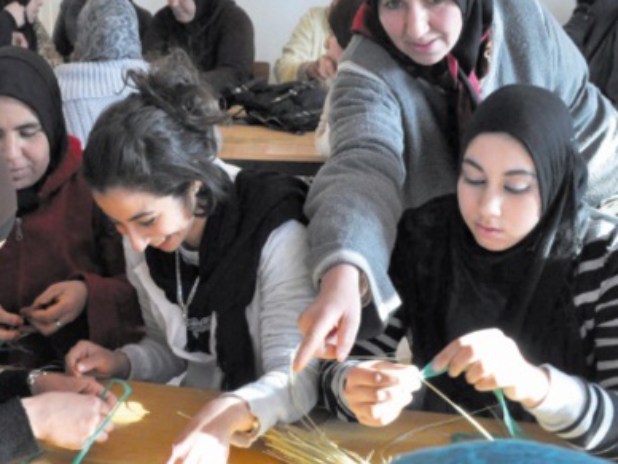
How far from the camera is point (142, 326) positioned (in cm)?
224

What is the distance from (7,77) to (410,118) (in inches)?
42.9

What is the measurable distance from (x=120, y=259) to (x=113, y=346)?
0.93ft

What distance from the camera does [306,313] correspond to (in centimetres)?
155

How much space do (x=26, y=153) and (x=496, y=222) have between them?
1.24m

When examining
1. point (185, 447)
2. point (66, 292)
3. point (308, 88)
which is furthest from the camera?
point (308, 88)

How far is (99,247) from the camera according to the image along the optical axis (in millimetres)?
2473

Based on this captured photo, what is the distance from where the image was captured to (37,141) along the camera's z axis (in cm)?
245

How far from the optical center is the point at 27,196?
94.3 inches

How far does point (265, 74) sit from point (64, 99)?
275cm

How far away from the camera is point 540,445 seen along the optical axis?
1.43 feet

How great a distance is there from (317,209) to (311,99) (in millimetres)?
2584

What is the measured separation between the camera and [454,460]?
16.3 inches

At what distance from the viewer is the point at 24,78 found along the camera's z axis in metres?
2.47

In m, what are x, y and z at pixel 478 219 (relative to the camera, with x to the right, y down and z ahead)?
(0.32, -0.02, 1.82)

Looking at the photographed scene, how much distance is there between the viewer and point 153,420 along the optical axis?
177 cm

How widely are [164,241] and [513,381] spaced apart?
77cm

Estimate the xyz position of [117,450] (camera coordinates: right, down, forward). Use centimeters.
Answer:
(-33, 38, 167)

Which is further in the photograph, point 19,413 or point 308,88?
point 308,88

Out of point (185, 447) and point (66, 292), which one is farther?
point (66, 292)

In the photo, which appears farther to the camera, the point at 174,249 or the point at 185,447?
the point at 174,249

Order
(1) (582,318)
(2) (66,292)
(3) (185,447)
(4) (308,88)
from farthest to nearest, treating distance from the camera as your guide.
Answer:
(4) (308,88), (2) (66,292), (1) (582,318), (3) (185,447)

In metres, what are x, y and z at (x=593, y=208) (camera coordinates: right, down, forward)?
(0.59, -0.05, 2.04)
